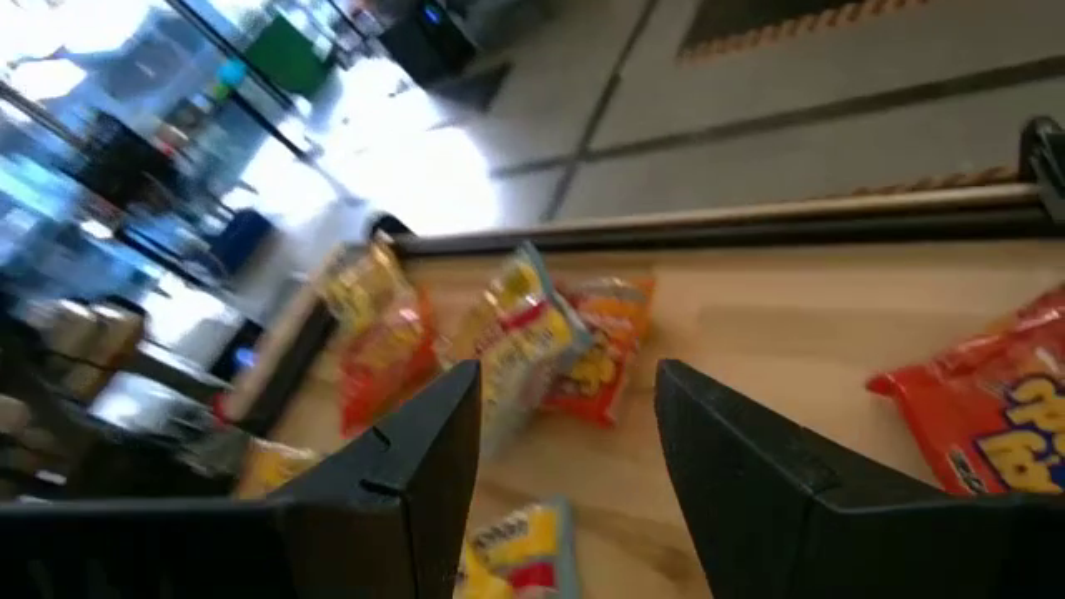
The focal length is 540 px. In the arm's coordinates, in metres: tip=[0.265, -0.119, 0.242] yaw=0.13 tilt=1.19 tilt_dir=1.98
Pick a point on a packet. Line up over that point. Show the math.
Packet: at (608, 300)
Going straight down, the gripper lands: below the picture
Error right in the picture ~ -0.083 m
Error up in the picture ~ 0.226 m
Picture right, in the arm's axes = (cos(yaw), sin(yaw)) = (cos(0.13), sin(0.13)) = (0.992, 0.130)
Picture up, in the arm's axes = (-sin(yaw), cos(yaw)) = (-0.130, 0.992)
Move = error right * picture right + error up * picture up = -0.083 * (0.992, 0.130) + 0.226 * (-0.130, 0.992) = (-0.112, 0.213) m
Target = tip + move = (0.265, -0.119) + (-0.112, 0.213) = (0.153, 0.094) m
Length of the move = sqrt((-0.112)**2 + 0.213**2) = 0.241 m
Lined up already (within 0.02 m)? 0.241 >= 0.02, so no
